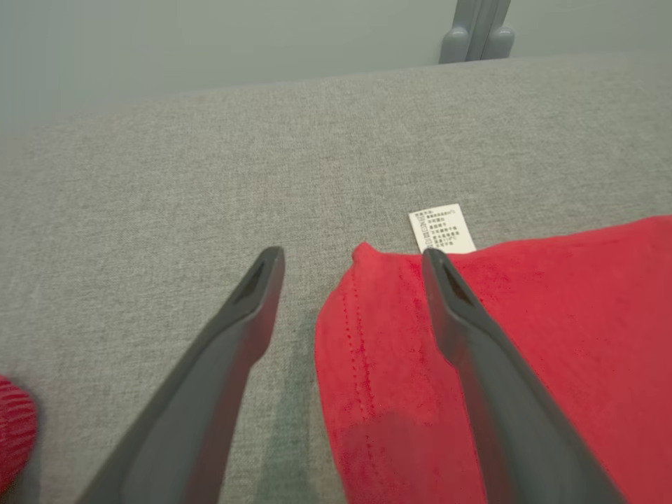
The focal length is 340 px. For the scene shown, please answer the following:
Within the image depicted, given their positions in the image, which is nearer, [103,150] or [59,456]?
[59,456]

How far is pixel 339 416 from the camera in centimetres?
12.5

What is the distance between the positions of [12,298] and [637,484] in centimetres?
27.6

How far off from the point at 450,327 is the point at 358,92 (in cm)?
19.8

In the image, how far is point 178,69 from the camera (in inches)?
20.04

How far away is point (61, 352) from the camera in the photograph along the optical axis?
0.15m

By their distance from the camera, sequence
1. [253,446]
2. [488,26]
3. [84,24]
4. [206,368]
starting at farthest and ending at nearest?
[488,26] > [84,24] > [253,446] > [206,368]

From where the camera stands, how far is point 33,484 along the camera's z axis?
127mm

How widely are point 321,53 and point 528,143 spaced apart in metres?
0.42

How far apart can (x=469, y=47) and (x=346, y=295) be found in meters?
0.55

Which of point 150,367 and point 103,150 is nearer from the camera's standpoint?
point 150,367

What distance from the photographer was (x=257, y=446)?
128 millimetres

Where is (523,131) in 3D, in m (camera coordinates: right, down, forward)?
(0.113, -0.072, 0.199)

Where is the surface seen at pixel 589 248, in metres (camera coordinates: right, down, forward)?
(0.118, -0.001, 0.155)

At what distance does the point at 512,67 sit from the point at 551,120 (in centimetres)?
6.3

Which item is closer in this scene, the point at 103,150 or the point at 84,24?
the point at 103,150

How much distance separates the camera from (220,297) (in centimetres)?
15.8

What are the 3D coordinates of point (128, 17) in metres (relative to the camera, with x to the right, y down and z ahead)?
(-0.276, -0.311, 0.437)

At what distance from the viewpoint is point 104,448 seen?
13.2cm

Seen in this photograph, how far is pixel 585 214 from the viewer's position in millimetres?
166

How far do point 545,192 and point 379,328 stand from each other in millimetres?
115

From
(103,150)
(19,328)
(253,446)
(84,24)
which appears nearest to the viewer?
(253,446)

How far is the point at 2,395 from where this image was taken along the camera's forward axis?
0.420ft
